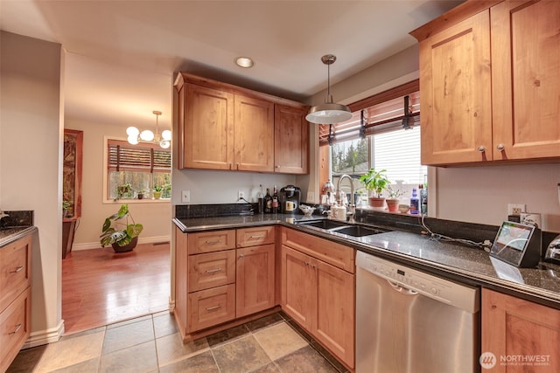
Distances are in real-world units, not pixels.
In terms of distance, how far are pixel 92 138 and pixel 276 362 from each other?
4853mm

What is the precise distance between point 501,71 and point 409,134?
917 mm

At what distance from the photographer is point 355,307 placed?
1.47 metres

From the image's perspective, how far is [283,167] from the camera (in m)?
2.70

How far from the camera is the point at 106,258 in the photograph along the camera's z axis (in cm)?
387

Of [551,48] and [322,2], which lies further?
[322,2]

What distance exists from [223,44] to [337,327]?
7.49 feet

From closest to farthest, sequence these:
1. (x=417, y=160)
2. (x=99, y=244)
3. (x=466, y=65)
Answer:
(x=466, y=65) < (x=417, y=160) < (x=99, y=244)

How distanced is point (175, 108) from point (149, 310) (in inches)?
79.0

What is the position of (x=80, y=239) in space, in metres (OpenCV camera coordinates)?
(-3.63, 0.97, 4.28)

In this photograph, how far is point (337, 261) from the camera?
159cm

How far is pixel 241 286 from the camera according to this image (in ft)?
6.64

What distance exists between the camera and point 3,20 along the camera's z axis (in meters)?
1.63

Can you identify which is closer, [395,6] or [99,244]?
[395,6]

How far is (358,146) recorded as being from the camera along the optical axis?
254 centimetres

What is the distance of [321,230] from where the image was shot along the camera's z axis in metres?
1.75

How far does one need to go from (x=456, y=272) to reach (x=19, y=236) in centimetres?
252

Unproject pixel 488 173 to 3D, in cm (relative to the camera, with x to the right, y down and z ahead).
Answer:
(131, -8, 147)

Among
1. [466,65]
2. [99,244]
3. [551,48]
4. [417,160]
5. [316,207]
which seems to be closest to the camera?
[551,48]

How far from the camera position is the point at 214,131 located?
2.28 m

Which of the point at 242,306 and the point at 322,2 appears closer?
the point at 322,2

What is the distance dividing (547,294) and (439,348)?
50cm

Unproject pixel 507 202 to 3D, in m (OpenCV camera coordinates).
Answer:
(1.35, 0.09, 1.40)
